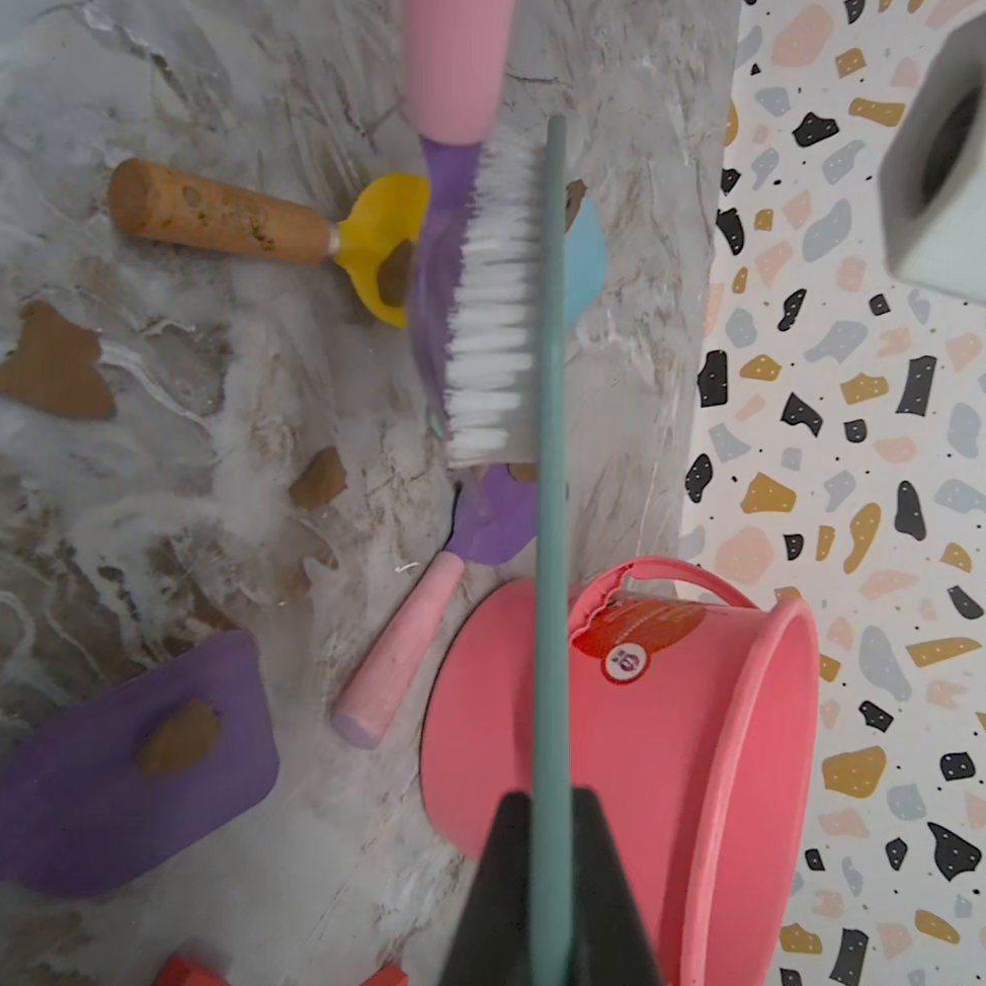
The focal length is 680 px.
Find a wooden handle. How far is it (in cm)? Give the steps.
Location: (175, 208)
Opposite edges: (109, 190), (330, 248)
Size in the image = sqrt((330 - 109)^2 + (248 - 190)^2) = 228 px
True size ≈ 7.9 cm
Depth = focal length * true size / size in the image = 680 * 7.9 / 228 = 23.6 cm
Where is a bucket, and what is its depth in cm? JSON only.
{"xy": [695, 680], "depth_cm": 32.2}
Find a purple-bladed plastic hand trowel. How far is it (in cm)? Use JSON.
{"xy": [87, 819], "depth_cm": 23.3}
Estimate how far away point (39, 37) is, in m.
0.207
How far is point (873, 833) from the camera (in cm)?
63.4
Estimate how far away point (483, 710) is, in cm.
37.4
